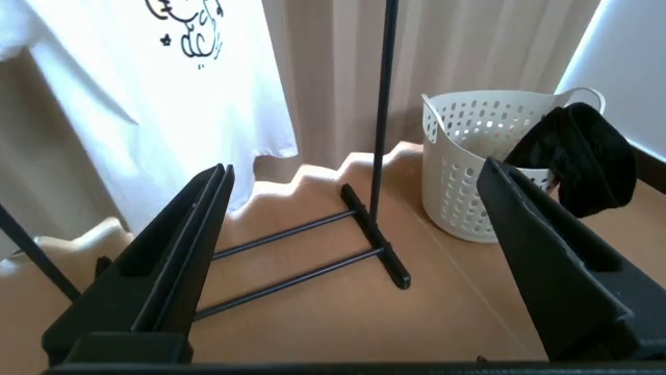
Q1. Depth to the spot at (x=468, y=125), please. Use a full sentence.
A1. Relative to the camera, the spot at (x=468, y=125) sits at a depth of 111.0 centimetres.

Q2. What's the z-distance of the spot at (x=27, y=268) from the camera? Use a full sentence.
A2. The spot at (x=27, y=268) appears at a camera distance of 99.7 centimetres.

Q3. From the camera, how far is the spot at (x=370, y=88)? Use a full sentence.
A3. From the viewpoint of this photo, the spot at (x=370, y=88) is 108.0 centimetres away.

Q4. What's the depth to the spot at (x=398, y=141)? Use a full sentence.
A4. In camera coordinates, the spot at (x=398, y=141) has a depth of 128.0 centimetres.

